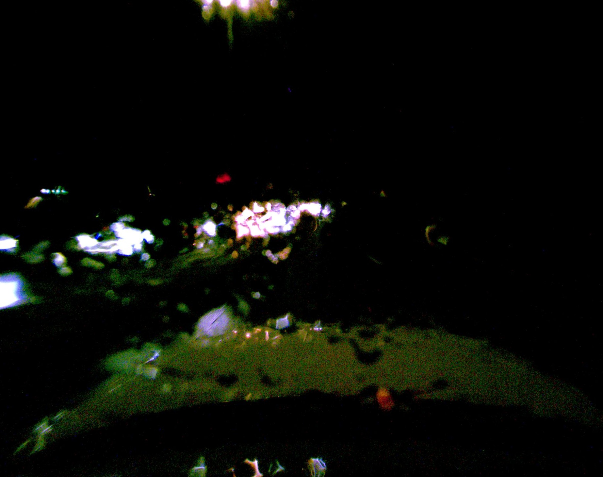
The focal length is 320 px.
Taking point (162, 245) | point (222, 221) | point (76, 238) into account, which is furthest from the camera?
point (222, 221)

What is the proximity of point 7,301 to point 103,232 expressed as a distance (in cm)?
355

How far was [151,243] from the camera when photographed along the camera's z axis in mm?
10147

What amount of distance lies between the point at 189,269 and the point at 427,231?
12.7 meters

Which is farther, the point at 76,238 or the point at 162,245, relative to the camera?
the point at 162,245

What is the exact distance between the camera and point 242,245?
12986 millimetres

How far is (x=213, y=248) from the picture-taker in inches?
476

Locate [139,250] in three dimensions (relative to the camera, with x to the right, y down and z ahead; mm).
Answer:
(-4766, 308, 9908)

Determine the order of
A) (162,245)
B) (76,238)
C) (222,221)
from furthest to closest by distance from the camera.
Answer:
(222,221), (162,245), (76,238)

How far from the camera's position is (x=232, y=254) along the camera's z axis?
10313 mm

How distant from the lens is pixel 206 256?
10047 millimetres

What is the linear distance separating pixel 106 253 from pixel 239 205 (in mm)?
3877

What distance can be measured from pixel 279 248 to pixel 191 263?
418cm

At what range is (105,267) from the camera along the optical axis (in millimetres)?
9552

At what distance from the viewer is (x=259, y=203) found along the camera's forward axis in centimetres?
1060

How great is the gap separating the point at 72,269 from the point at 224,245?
4849 mm

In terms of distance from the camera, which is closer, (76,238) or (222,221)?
(76,238)

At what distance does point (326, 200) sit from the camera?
66.7 meters

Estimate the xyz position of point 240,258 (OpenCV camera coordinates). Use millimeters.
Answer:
(-1725, 537, 9344)

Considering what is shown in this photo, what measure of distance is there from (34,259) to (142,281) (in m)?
6.46

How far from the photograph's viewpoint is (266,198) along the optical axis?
420 inches

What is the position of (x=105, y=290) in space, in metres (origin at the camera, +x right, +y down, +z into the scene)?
(-3.47, 0.88, 6.05)

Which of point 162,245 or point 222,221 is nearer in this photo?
point 162,245
